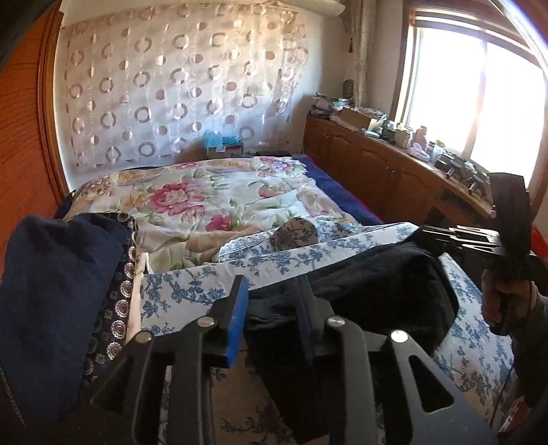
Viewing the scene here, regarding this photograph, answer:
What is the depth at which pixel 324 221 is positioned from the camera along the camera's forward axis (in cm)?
63.4

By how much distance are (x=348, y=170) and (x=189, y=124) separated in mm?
1388

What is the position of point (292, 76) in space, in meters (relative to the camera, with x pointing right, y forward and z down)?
(0.188, 1.569, -1.391)

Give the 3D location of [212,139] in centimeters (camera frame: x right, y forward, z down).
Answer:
(-50.7, 162.9, -75.1)

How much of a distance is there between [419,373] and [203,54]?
192.4cm

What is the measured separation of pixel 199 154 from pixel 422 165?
1749 millimetres

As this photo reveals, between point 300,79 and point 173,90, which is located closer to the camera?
point 173,90

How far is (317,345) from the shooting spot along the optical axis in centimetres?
6.6

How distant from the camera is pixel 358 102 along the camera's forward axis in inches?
63.18

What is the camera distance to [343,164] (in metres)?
1.65

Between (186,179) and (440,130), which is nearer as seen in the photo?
(186,179)

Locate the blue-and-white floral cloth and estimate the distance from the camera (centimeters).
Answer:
(191, 291), 21.8 centimeters

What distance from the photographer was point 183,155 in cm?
166.3

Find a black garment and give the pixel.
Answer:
[377,284]

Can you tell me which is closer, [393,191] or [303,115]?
[393,191]

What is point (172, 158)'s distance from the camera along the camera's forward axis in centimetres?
162.9

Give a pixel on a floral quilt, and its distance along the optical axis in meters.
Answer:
(205, 198), 0.866 meters

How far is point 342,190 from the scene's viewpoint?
106.1 centimetres

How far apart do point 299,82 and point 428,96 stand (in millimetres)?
1201

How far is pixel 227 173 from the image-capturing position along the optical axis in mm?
1068
